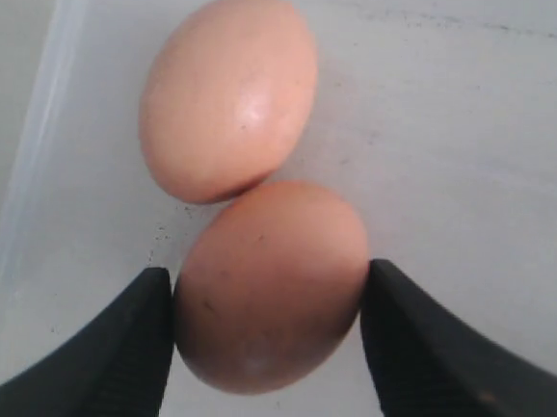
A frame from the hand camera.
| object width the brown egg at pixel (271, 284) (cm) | 4 |
